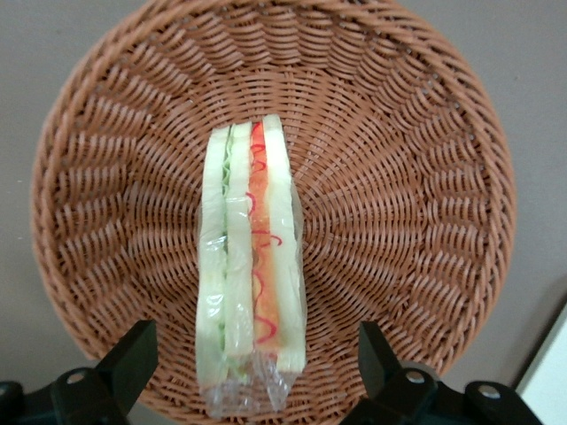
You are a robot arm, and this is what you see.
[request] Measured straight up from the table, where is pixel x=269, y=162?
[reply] Measured up from the table, pixel x=269, y=162 is at 7.7 cm.
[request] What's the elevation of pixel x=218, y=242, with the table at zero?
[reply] Pixel x=218, y=242 is 9.8 cm above the table.
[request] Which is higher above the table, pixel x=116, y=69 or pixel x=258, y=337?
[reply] The one that's higher is pixel x=258, y=337.
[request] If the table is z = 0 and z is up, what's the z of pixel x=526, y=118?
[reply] Pixel x=526, y=118 is 0.0 cm above the table.
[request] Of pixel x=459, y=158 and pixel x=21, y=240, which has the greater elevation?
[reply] Of pixel x=459, y=158 and pixel x=21, y=240, pixel x=459, y=158 is higher.
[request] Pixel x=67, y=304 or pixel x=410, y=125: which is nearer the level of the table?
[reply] Of pixel x=67, y=304 and pixel x=410, y=125, pixel x=410, y=125 is lower.
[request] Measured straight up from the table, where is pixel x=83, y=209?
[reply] Relative to the table, the height of pixel x=83, y=209 is 3.7 cm.
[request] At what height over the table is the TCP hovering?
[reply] To bring its tips level with the table, the hand must descend 10.7 cm.
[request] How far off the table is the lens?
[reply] The lens's height over the table is 25.7 cm.
